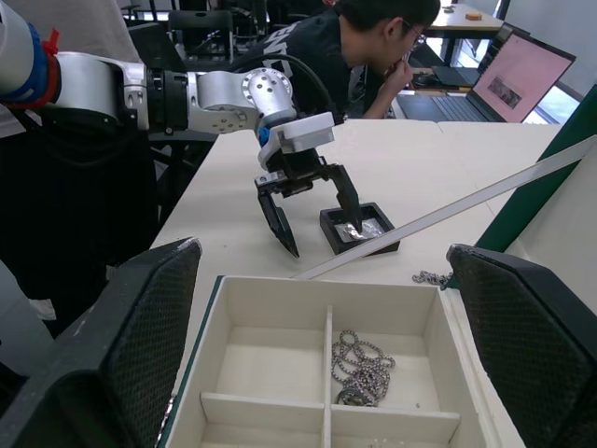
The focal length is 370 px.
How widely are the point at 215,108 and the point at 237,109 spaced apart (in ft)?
0.073

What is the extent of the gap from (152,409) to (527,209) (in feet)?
0.861

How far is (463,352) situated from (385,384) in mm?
60

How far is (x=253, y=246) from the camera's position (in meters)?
0.394

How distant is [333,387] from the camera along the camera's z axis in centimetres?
26.4

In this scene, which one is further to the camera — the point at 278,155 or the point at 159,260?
the point at 278,155

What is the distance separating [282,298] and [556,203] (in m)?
0.204

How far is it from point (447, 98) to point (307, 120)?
1.115 metres

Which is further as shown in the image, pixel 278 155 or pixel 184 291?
pixel 278 155

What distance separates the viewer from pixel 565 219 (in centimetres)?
21.5

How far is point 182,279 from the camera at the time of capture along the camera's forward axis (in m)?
0.086

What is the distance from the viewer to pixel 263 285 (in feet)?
0.968

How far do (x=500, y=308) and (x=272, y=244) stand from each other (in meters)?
0.329

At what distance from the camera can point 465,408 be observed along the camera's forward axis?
0.728 feet

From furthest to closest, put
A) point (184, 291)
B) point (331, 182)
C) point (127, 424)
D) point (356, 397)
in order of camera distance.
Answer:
point (331, 182)
point (356, 397)
point (184, 291)
point (127, 424)

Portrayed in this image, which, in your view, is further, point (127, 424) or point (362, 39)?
point (362, 39)

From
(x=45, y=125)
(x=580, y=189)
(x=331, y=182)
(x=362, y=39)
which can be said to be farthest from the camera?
(x=362, y=39)

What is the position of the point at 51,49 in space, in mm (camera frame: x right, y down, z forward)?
(-203, -143, 294)

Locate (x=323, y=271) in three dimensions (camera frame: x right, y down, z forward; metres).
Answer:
(0.019, 0.038, 0.292)

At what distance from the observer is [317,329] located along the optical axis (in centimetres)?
30.7

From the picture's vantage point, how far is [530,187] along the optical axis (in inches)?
9.50

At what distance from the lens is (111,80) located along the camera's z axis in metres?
0.331

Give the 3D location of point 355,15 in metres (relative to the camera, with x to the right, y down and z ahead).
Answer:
(0.135, -0.503, 0.867)
